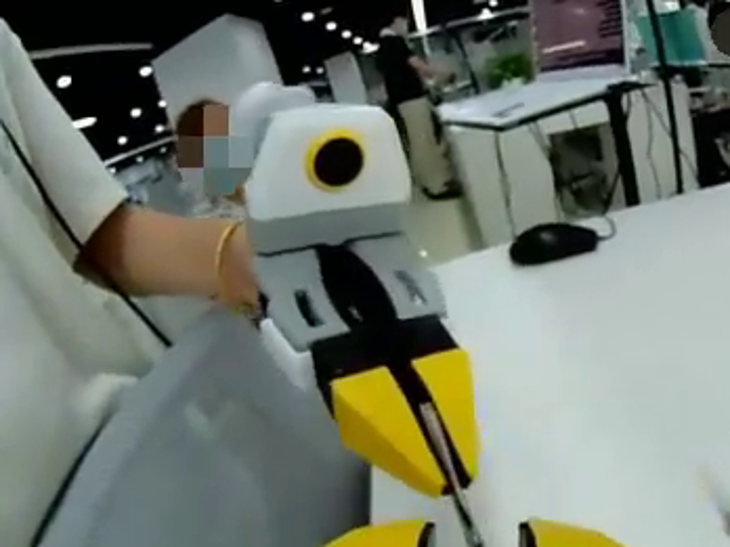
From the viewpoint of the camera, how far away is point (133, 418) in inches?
9.36

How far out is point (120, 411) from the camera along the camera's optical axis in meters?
0.237

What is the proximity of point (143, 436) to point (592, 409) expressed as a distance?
30.1 centimetres

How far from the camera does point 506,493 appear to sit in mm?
246

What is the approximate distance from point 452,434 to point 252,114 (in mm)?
170

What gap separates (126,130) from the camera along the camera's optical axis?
4.922 m

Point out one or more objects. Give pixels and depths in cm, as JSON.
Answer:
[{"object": "thin cotter pin", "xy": [452, 476], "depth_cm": 12.4}]

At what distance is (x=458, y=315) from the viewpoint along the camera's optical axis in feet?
1.535

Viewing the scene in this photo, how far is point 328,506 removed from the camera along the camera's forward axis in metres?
0.294

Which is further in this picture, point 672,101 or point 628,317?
point 672,101

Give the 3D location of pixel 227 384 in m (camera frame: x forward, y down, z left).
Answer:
(0.301, 0.075, 0.100)

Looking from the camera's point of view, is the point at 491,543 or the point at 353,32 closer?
the point at 491,543

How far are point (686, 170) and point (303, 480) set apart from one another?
2255 mm

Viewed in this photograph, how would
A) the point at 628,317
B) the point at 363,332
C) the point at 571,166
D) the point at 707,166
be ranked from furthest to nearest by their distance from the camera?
the point at 571,166, the point at 707,166, the point at 628,317, the point at 363,332

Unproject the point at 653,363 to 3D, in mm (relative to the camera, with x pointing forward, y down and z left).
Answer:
(286, 66, -220)

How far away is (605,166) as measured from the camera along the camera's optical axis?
2287 mm

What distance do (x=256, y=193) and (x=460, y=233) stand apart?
2774mm

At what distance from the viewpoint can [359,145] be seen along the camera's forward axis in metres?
0.186
